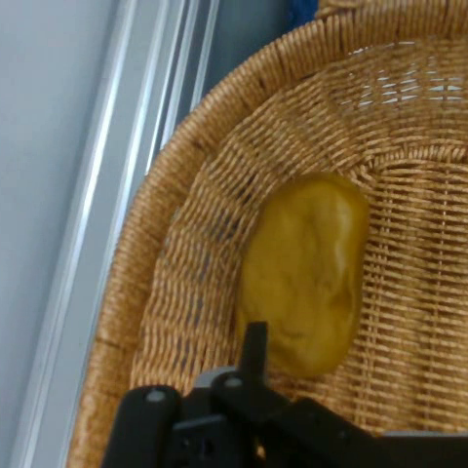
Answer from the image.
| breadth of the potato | 5.2 cm |
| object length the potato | 8.9 cm |
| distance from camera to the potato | 24.5 cm |
